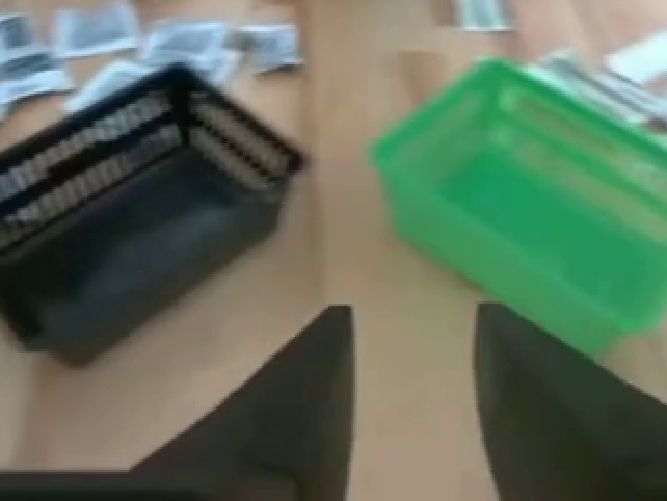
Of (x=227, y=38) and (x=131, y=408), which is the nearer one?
(x=131, y=408)

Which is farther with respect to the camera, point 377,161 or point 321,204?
point 321,204

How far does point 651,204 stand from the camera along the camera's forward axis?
1.143 ft

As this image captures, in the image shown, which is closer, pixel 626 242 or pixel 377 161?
pixel 377 161

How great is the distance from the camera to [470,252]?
0.325 meters

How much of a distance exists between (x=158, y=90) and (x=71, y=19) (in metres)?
0.167

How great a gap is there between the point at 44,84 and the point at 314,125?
0.181 m

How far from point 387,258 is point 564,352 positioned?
276 mm

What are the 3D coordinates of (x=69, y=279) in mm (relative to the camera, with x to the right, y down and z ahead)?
(-135, 15, 352)

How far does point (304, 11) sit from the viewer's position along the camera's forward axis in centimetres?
50.2

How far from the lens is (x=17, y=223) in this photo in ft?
1.172

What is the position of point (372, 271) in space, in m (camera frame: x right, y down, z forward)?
(0.021, 0.011, 0.358)

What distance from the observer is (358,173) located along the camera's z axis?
399 millimetres

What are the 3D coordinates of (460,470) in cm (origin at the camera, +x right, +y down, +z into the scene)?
(5.5, 9.5, 29.5)

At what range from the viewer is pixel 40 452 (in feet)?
0.990

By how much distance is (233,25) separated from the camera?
0.490 m

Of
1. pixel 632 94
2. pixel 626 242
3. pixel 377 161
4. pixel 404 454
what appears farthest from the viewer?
pixel 632 94

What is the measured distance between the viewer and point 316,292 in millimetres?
350

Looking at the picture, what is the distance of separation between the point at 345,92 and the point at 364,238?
0.404 feet

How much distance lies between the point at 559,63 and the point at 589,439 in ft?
1.456

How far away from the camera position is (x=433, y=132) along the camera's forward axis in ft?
1.188

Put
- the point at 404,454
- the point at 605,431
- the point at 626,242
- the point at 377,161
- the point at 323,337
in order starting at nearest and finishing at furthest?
the point at 605,431, the point at 323,337, the point at 404,454, the point at 377,161, the point at 626,242

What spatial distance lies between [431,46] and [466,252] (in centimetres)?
20.8
